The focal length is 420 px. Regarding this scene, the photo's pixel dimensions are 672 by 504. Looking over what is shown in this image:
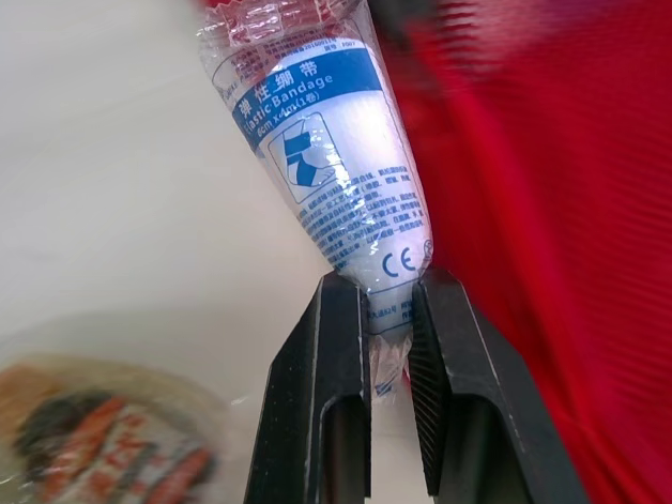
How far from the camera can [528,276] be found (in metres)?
0.114

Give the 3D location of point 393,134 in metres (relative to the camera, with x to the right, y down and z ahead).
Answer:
(0.012, -0.025, 0.090)

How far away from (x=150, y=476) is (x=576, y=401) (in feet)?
0.355

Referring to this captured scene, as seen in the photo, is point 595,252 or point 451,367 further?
point 595,252

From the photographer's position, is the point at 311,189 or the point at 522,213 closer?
the point at 311,189

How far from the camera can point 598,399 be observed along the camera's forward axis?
0.364 feet

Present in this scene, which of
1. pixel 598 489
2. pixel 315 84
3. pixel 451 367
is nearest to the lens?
pixel 451 367

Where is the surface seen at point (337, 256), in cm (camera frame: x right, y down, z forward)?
(0.0, 0.1, 8.4)

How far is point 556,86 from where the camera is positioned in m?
0.124

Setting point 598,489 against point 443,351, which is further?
point 598,489

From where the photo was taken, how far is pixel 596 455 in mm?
109

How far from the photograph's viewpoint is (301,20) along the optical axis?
0.089 metres

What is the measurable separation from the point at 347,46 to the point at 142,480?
105mm

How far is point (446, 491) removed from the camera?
6.5 centimetres

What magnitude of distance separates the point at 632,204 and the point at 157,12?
0.152 meters

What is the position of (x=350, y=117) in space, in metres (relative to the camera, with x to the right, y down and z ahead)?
(0.003, -0.027, 0.084)

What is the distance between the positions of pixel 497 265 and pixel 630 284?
0.129 feet

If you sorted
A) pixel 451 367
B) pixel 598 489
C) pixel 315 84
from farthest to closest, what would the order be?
pixel 598 489 > pixel 315 84 > pixel 451 367

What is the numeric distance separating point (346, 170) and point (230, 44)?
0.038 meters

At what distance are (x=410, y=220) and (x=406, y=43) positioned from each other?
6.7 cm

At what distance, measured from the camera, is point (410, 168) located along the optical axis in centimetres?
9.2

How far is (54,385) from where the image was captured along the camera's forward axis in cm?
10.8

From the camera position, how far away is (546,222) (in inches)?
4.58
